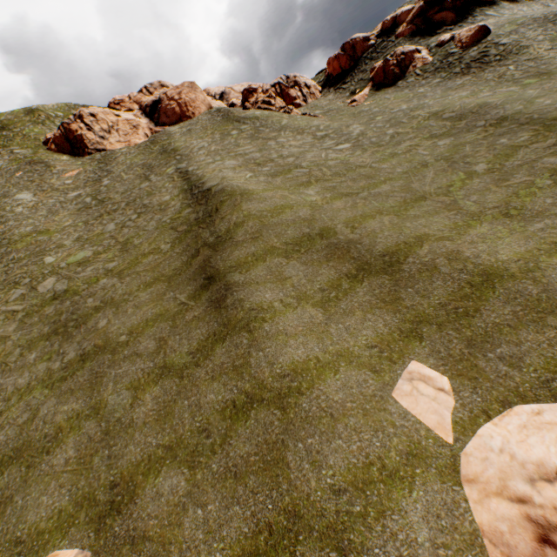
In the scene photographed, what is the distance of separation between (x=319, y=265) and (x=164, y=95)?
46.0 m

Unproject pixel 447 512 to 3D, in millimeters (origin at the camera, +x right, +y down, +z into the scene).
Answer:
(3547, 4897, 5836)

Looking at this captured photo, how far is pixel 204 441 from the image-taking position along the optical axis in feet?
27.3

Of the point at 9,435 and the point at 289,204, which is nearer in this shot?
the point at 9,435

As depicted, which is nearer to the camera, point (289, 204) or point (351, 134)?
point (289, 204)

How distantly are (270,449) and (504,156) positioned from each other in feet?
61.8

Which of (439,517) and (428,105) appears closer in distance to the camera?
(439,517)

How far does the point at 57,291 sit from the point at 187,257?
30.0ft

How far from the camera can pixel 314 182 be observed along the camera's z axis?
19.3 m

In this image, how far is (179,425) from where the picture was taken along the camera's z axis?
9000 mm

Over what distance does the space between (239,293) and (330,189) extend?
400 inches

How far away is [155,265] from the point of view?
1683cm

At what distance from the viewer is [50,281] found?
61.5 feet

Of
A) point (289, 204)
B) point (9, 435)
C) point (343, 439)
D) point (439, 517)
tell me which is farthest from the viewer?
point (289, 204)

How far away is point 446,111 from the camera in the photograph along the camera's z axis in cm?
2261

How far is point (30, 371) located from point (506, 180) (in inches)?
995

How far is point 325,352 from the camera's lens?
928 centimetres

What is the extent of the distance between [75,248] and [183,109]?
30.1 metres

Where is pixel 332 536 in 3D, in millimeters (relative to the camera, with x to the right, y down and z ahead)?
(1136, 5476, 5910)

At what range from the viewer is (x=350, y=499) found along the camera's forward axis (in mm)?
6270

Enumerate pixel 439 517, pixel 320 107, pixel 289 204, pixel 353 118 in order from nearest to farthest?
1. pixel 439 517
2. pixel 289 204
3. pixel 353 118
4. pixel 320 107

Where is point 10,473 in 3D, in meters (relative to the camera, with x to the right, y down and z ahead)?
(-9.48, 6.92, 9.87)

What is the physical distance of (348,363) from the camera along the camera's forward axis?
29.2 feet
